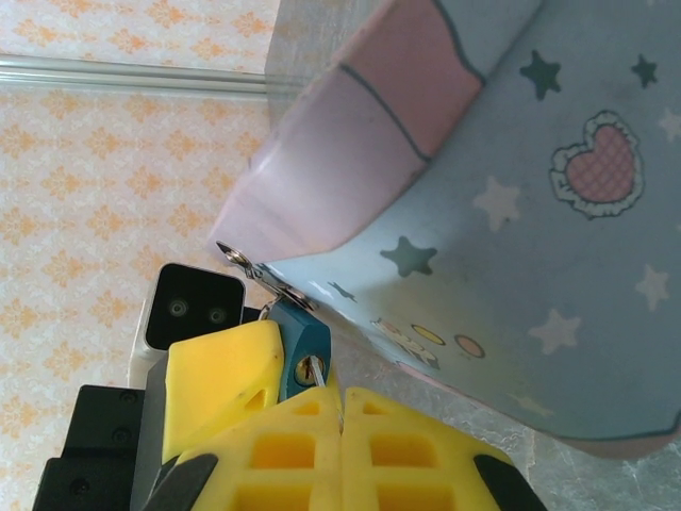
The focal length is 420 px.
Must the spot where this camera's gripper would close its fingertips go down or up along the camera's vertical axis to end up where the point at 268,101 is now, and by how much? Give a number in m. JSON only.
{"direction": "up", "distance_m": 0.302}

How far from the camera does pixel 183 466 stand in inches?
2.38

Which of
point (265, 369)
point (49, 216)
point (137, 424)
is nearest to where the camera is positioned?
point (265, 369)

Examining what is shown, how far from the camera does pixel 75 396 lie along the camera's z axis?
626mm

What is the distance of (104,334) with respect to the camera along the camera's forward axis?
65.3cm

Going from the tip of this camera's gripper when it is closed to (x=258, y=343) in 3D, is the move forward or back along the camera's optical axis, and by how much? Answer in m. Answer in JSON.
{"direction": "forward", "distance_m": 0.018}

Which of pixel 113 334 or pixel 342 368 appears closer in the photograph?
pixel 342 368

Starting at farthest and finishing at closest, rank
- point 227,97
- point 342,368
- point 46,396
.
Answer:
point 227,97
point 46,396
point 342,368

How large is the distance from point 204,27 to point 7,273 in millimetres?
487

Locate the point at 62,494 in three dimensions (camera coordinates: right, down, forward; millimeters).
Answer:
(-89, 76, 130)

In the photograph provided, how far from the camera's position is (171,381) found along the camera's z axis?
11.2 cm

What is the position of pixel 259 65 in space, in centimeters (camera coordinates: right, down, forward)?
(-15.9, -34.5, 76.7)

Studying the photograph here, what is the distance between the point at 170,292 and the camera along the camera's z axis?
0.185 meters

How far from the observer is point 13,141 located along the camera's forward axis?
26.15 inches

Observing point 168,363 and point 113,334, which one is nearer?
point 168,363

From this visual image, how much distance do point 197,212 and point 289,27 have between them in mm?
348

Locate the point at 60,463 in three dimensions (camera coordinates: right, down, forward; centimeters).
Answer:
(-9.3, 6.9, 13.5)

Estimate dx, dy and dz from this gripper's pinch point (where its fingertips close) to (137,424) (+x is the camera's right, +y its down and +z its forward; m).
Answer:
(-0.076, 0.027, 0.056)

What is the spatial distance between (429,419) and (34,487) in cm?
75.2

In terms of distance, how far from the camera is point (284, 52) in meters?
0.600

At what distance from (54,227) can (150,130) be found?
227 millimetres

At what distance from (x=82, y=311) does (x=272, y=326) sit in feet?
2.192

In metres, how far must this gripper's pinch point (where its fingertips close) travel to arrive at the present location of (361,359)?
0.316

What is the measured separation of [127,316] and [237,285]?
562 millimetres

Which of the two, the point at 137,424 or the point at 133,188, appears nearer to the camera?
the point at 137,424

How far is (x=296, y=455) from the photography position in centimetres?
7.2

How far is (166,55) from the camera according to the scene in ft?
2.328
